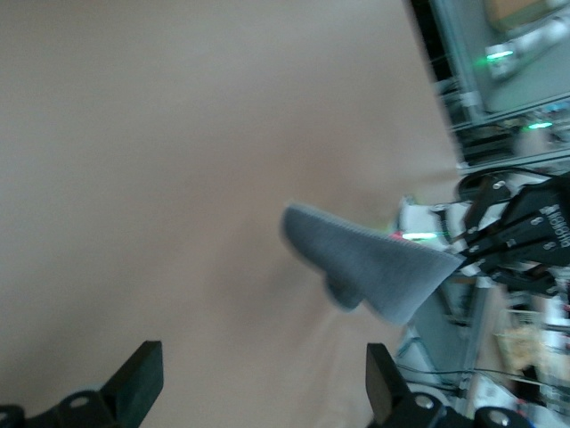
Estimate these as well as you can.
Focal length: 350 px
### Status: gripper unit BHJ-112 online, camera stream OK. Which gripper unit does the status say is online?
The gripper unit online is BHJ-112.

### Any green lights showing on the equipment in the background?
Yes, a few.

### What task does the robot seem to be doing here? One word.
Folding

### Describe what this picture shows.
A blurry wrist-camera view of a grey fabric-like item by a black robot gripper over a plain beige surface, with lab-style equipment at the right.

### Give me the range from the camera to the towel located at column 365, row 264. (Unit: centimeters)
Looks like 39.9 cm.

